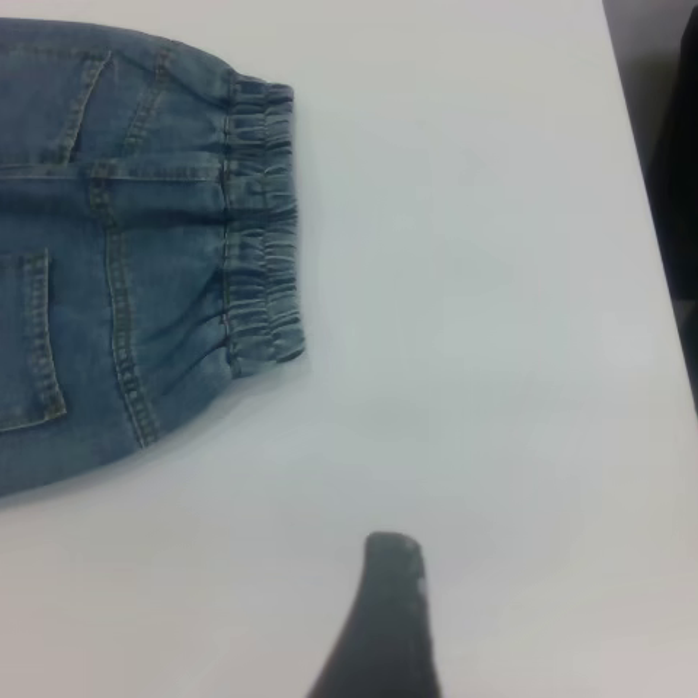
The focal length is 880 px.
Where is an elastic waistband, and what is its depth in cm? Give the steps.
Position in the image: (262, 311)
Edge pixels: (226, 226), (295, 223)
Size in pixels = √((295 − 226)² + (226 − 223)²) = 69 px
Actual size ≈ 4.0 cm
Distance = focal length × actual size ÷ size in pixels = 880 × 4.0 ÷ 69 = 51.0 cm
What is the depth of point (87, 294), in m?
0.49
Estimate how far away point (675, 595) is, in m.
0.40
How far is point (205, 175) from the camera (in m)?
0.53
